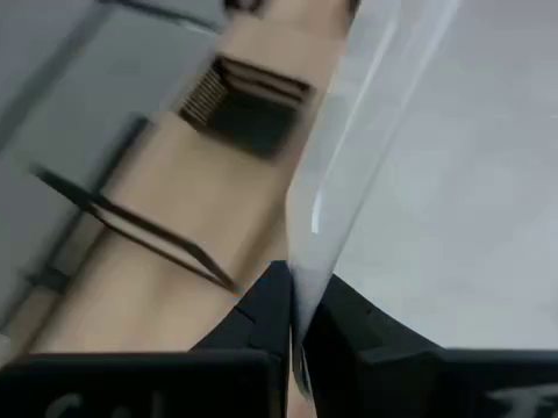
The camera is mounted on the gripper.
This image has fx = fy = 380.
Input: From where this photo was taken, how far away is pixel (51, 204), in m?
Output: 1.547 m.
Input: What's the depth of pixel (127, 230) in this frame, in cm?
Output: 49.2 cm.
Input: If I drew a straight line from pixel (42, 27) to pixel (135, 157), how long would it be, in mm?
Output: 2028 mm.
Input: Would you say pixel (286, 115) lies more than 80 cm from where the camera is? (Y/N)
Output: N.
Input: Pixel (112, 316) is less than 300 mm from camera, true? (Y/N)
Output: N.
